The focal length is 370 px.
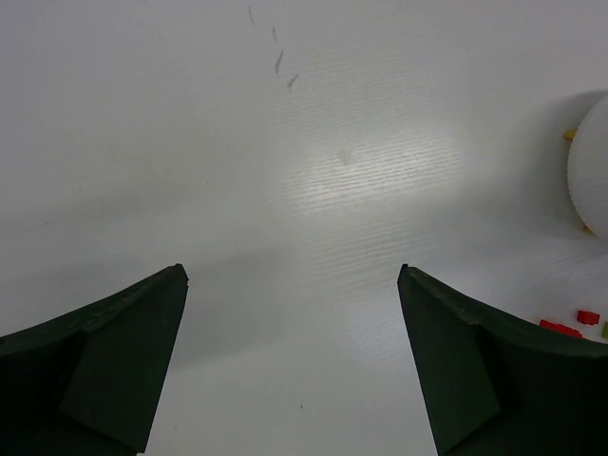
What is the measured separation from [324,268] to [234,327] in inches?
3.32

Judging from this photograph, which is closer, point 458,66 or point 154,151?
point 154,151

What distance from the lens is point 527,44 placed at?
0.318 meters

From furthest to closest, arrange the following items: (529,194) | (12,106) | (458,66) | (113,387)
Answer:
1. (529,194)
2. (458,66)
3. (12,106)
4. (113,387)

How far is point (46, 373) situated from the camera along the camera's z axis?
70 millimetres

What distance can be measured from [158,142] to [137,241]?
7.5cm

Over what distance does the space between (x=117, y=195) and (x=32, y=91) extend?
0.288ft

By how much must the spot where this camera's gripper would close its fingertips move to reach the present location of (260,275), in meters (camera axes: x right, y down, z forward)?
(-0.030, 0.018, 0.141)

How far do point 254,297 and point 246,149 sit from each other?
114 millimetres

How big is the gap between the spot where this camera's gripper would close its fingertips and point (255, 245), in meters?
0.143

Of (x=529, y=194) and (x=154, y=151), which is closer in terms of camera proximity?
(x=154, y=151)

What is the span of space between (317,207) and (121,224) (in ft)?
0.481

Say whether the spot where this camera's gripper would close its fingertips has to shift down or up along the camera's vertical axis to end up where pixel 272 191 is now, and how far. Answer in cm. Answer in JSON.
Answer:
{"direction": "up", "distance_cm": 4.7}

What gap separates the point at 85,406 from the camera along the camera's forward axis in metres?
0.082

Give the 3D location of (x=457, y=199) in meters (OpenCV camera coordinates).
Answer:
(0.128, -0.025, 0.316)

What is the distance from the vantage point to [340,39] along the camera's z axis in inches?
11.35

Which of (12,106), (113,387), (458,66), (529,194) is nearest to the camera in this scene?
(113,387)

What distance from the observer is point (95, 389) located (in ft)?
0.283

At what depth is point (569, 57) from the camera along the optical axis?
1.069 ft

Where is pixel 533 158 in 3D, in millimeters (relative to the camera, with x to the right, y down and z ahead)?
(200, -62, 327)

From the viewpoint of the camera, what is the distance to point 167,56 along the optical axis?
0.267m

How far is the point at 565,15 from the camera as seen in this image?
1.057 feet

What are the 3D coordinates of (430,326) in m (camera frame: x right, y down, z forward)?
(0.038, 0.030, 0.113)

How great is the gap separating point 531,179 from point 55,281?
39.3cm

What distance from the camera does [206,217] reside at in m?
0.280

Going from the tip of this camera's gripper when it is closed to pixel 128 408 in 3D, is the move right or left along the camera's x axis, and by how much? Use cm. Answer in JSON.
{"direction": "left", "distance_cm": 4.3}
